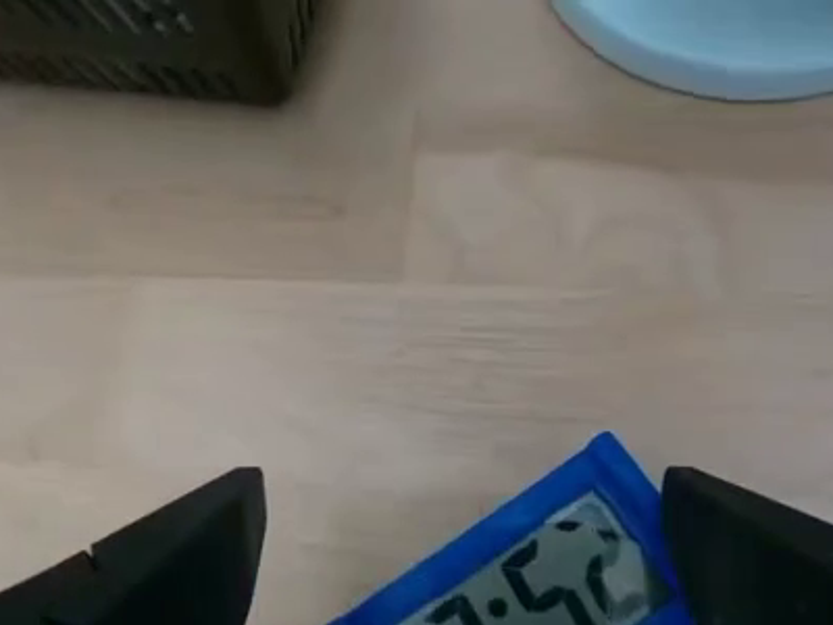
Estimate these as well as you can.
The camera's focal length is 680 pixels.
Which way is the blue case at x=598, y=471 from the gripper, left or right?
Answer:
Right.
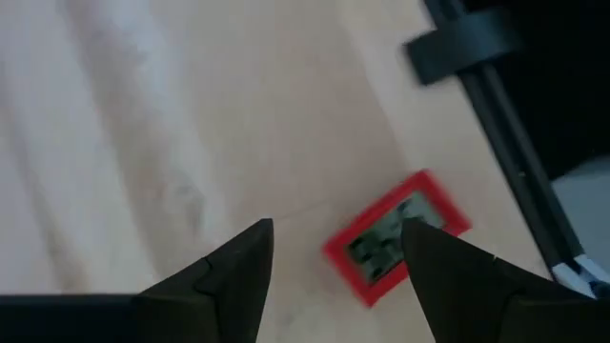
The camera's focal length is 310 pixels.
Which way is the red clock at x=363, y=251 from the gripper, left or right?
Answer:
Right.
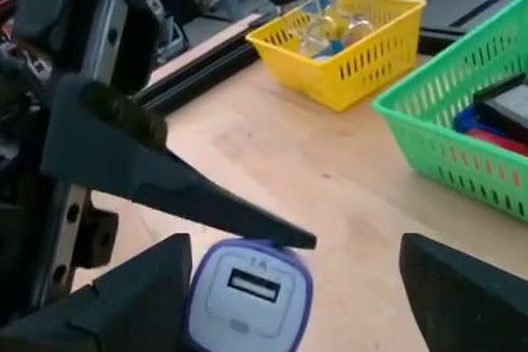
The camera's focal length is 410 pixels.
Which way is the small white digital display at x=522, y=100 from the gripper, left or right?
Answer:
Right.
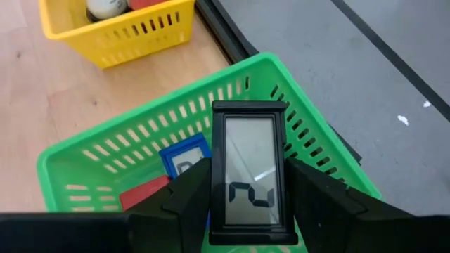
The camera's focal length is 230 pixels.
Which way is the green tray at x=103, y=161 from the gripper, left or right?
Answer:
Left.
